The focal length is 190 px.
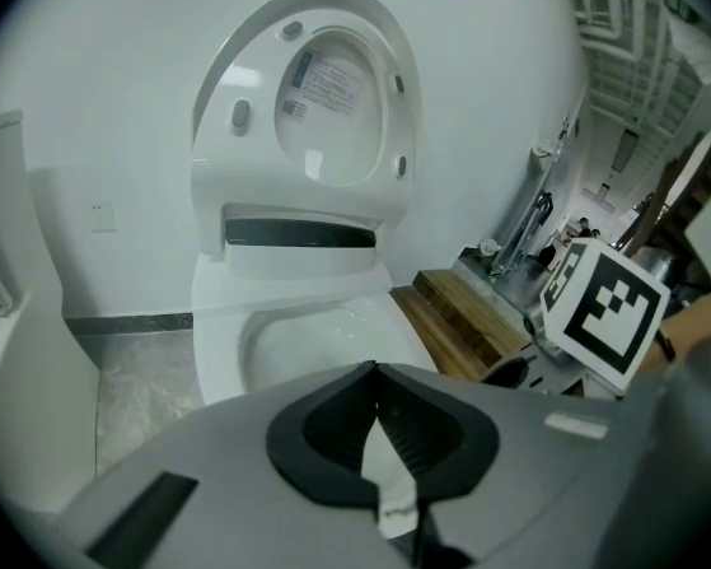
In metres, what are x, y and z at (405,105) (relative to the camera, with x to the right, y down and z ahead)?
(0.100, -0.378, 0.299)

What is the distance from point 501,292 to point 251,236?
1377 millimetres

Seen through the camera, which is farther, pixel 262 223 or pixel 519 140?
pixel 519 140

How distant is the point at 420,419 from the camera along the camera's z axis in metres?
0.067

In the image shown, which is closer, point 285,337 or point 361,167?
point 361,167

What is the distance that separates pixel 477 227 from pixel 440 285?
490 mm

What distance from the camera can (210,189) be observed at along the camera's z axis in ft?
0.688

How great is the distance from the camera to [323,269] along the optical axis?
0.374 metres

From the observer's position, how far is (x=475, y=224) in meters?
1.052

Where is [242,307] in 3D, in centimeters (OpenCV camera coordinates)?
(-18.6, 4.0, 29.4)

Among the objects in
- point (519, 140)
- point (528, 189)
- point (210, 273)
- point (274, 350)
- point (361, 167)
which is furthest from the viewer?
point (528, 189)

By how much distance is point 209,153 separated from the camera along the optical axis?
0.182 metres

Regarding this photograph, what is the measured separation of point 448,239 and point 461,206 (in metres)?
0.214

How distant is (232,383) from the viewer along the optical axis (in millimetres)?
217

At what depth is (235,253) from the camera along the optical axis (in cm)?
28.0

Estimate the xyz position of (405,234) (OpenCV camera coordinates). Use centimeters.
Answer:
(22.6, -22.6, 83.7)

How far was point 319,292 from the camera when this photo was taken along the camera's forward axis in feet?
1.210

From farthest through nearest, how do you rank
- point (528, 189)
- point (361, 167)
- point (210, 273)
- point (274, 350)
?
point (528, 189)
point (274, 350)
point (361, 167)
point (210, 273)

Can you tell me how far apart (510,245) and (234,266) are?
1.479 metres

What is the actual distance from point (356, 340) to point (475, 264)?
1.183 m

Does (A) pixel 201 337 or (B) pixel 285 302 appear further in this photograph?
(B) pixel 285 302

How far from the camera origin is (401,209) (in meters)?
0.397

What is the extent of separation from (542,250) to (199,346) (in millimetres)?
5338
